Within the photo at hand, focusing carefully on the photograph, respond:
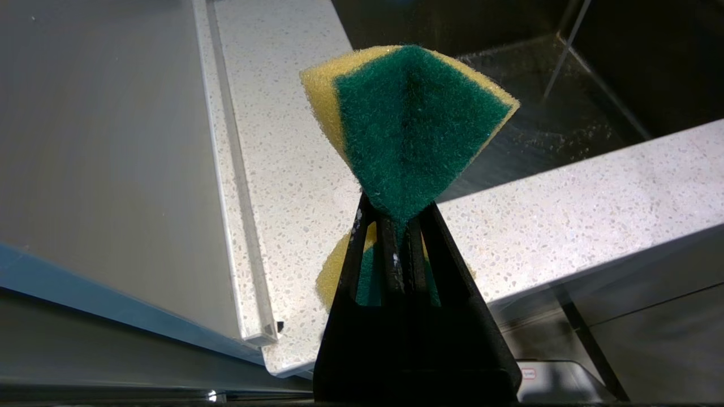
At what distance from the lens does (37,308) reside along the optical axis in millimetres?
130

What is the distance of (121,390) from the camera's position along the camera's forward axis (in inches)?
7.05

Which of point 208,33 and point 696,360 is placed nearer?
point 208,33

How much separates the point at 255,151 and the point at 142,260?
227mm

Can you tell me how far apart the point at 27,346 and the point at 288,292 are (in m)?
0.19

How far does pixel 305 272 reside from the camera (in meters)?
0.32

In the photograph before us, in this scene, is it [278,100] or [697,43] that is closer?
[278,100]

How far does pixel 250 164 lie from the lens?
367 mm

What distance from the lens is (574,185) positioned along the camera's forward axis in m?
0.34

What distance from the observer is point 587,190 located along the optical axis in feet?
1.12

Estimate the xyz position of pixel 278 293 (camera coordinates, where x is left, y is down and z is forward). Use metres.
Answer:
(0.070, 0.071, 0.307)

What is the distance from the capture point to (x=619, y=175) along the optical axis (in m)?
0.35

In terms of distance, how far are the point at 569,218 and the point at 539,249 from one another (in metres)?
0.04

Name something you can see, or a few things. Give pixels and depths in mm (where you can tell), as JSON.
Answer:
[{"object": "sponge", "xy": [410, 121]}, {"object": "speckled countertop", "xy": [566, 220], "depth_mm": 328}]

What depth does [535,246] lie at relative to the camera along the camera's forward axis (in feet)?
1.04

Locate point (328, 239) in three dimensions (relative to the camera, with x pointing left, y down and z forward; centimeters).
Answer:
(3.0, 2.8, 32.8)

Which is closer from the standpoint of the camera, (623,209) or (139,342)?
(139,342)

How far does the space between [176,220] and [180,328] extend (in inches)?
2.37
